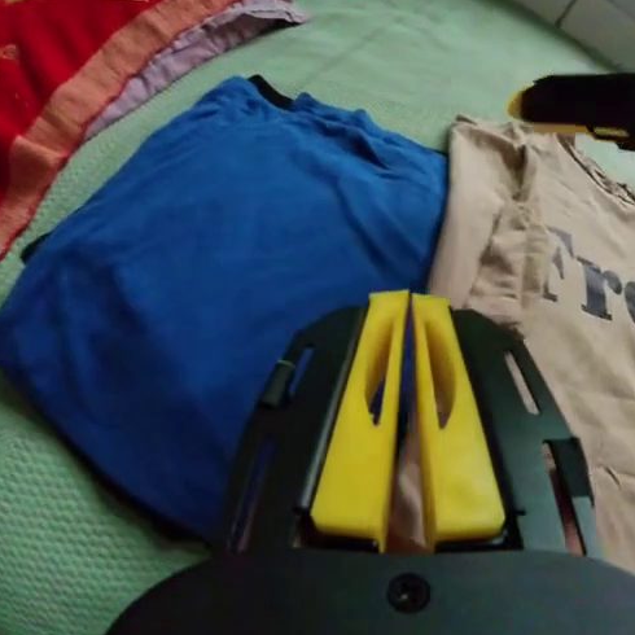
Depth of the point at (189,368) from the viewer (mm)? The z-distance from the camera to the point at (189,368) is 185 mm.
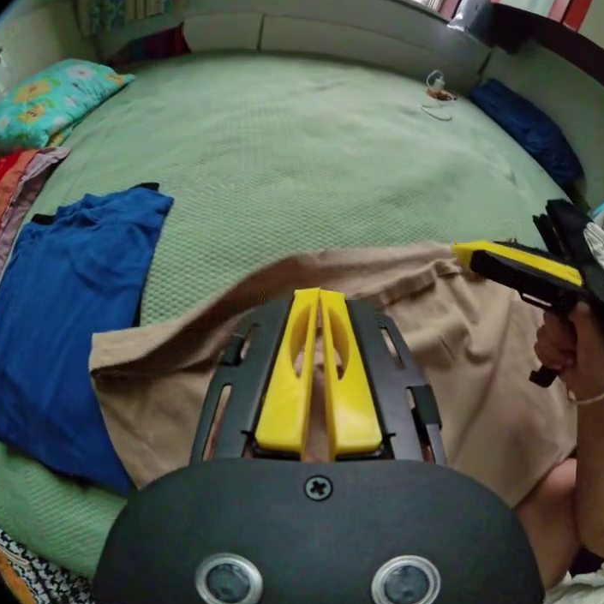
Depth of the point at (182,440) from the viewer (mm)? The z-distance from the camera to the point at (182,440) is 166 mm.
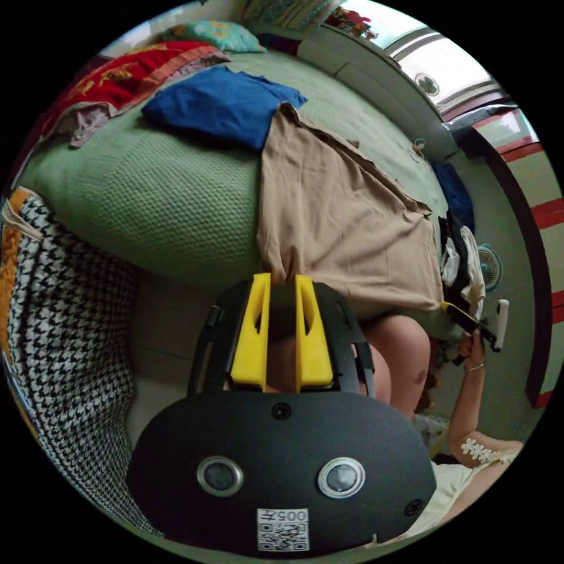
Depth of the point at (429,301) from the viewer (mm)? The z-distance from the camera to the point at (429,301) is 327 mm.
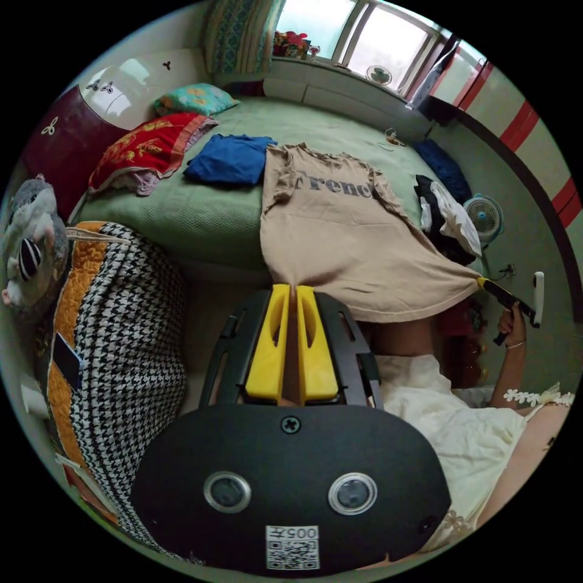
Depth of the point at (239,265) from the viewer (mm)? The z-distance from the camera to the point at (239,265) is 485 mm.
